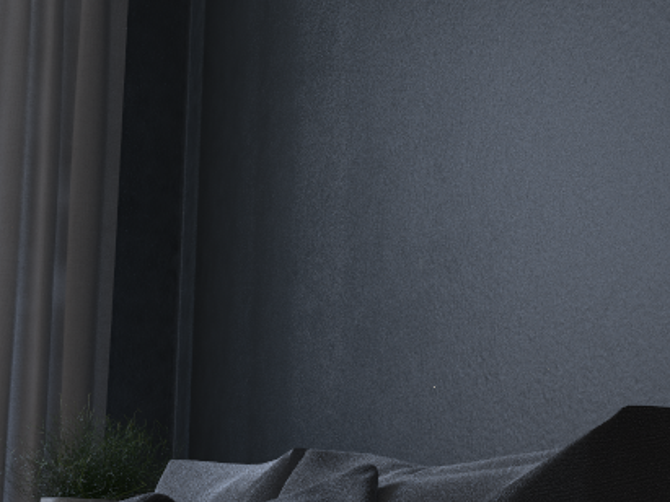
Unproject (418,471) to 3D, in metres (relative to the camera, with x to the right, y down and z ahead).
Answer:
(0.10, 0.26, 1.74)

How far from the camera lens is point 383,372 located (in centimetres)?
259

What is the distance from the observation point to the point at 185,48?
4.48 metres

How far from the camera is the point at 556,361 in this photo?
1.96 meters

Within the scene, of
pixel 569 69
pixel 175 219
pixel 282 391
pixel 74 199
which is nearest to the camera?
pixel 569 69

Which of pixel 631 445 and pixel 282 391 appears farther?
pixel 282 391

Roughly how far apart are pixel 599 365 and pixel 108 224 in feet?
8.20

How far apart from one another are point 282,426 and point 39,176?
128 centimetres

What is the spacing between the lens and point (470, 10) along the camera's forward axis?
2.35 metres

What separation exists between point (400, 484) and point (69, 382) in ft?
8.27

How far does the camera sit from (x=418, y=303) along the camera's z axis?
2.46 meters

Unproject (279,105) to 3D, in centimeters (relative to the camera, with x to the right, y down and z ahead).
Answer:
(-13, -34, 341)

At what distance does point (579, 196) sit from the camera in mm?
1940

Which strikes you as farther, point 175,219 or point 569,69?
point 175,219

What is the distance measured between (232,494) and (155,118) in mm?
2399

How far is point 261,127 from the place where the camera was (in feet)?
11.7

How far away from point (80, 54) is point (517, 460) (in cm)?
297

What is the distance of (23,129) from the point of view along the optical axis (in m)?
4.05

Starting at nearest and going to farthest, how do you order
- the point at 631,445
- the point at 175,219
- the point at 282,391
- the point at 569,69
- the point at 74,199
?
the point at 631,445 < the point at 569,69 < the point at 282,391 < the point at 74,199 < the point at 175,219

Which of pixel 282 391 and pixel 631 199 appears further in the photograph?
pixel 282 391

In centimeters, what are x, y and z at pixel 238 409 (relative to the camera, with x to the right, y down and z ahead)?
(-24, 39, 356)

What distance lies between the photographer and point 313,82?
3159mm

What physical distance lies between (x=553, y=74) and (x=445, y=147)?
1.25 ft
